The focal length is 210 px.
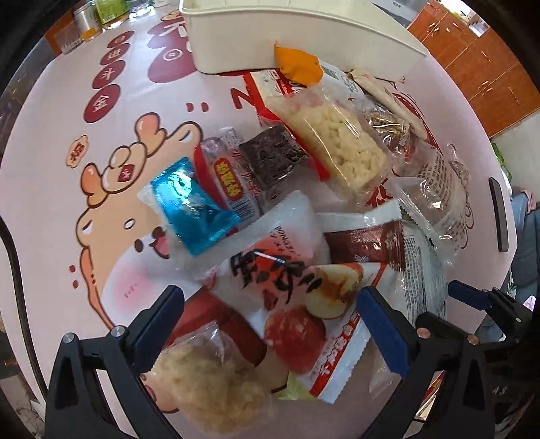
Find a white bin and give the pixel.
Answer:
(303, 36)

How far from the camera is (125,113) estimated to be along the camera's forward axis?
15.0 centimetres

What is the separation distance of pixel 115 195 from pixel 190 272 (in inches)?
3.69

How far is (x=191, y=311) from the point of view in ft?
0.442

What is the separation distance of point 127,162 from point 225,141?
9.0 cm

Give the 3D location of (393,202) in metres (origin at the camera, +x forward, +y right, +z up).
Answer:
(0.127, 0.088, 0.018)

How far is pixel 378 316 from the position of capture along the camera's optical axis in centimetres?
8.1

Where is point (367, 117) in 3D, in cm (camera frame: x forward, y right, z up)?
(16.2, 9.5, 10.7)

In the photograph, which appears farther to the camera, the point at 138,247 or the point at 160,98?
the point at 160,98

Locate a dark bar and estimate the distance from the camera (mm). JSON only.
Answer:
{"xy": [270, 158], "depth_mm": 141}

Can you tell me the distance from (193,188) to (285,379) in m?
0.160

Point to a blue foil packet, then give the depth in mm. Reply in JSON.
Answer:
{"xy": [192, 202], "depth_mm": 126}

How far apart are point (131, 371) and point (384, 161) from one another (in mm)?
207

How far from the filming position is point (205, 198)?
12.9 cm

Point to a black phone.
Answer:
(498, 212)

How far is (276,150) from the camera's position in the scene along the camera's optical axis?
0.460ft

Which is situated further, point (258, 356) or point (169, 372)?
point (258, 356)

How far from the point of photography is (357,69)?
7.01 inches

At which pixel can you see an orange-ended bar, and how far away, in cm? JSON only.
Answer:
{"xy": [297, 64], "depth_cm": 13.5}

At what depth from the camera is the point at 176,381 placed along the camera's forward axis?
9.6 cm

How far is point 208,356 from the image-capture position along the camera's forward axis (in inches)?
4.42

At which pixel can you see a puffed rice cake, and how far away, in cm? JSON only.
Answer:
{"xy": [337, 148], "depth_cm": 14.2}
